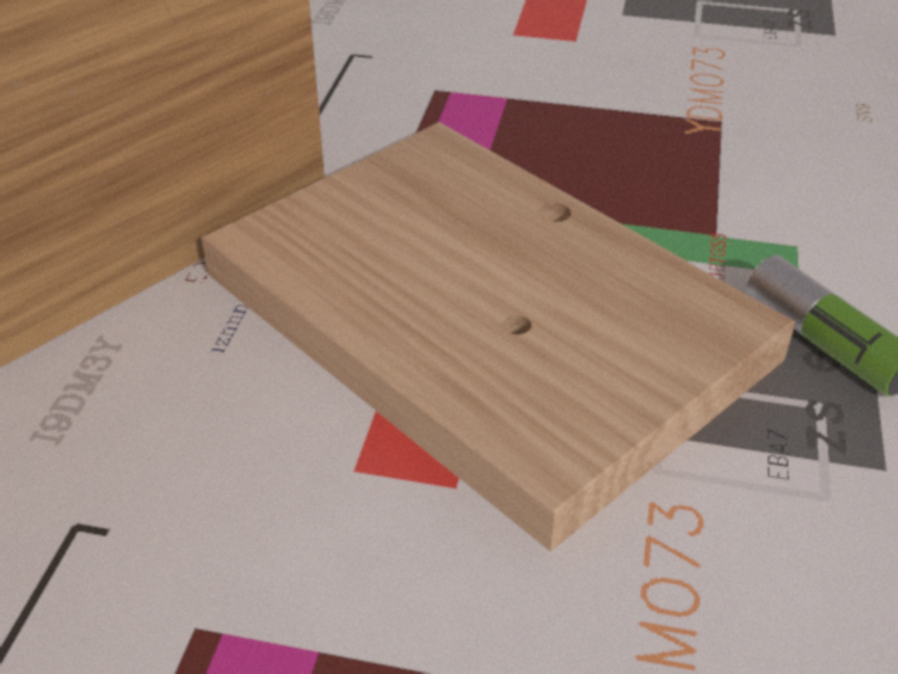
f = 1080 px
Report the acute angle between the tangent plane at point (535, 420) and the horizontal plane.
0 degrees
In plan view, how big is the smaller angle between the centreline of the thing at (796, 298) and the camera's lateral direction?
56 degrees
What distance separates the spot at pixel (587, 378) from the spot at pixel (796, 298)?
70 millimetres
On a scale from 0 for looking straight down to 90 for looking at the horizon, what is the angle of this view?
48 degrees
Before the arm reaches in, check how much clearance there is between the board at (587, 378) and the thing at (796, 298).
8 millimetres
